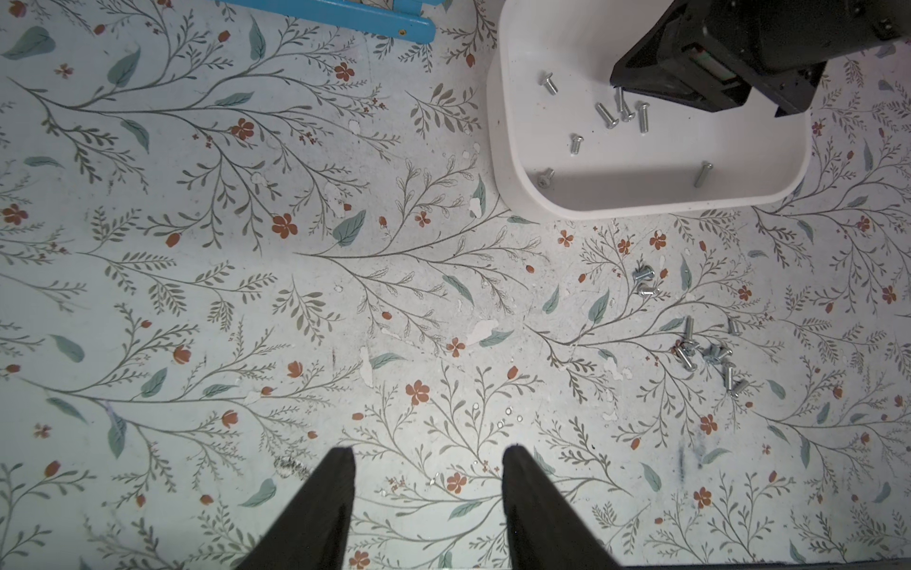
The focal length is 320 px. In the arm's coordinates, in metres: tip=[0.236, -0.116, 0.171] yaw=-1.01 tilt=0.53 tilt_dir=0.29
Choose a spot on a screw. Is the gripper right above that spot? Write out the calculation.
Screw: at (612, 121)
Where the gripper would land: (404, 357)
Offset right in the image: about 0.184 m
Offset up in the image: about 0.190 m
Image right, in the arm's axes = (cos(yaw), sin(yaw)) = (cos(-1.01), sin(-1.01)) = (0.532, -0.847)
Image up, in the arm's axes = (-sin(yaw), cos(yaw)) = (0.847, 0.532)
Move = offset right * image right + offset up * image up = 0.184 * (0.532, -0.847) + 0.190 * (0.847, 0.532) = (0.259, -0.055) m
New position = tip + move = (0.236, -0.116) + (0.259, -0.055) = (0.495, -0.171) m
Length of the move = sqrt(0.259^2 + (-0.055)^2) = 0.265 m
Lined up (within 0.02 m)? 0.265 >= 0.02, so no
